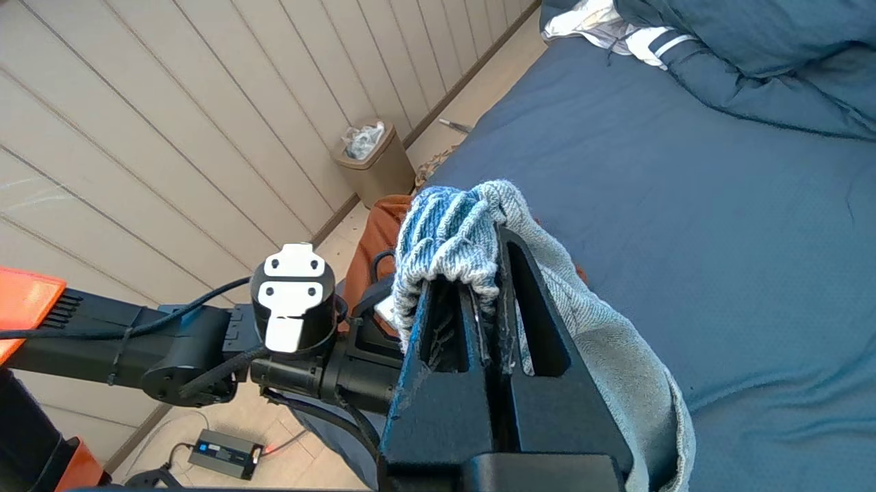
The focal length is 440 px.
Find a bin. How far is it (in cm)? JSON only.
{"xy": [378, 176], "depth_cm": 168.0}
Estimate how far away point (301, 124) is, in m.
1.572
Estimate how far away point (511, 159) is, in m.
0.986
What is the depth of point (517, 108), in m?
1.095
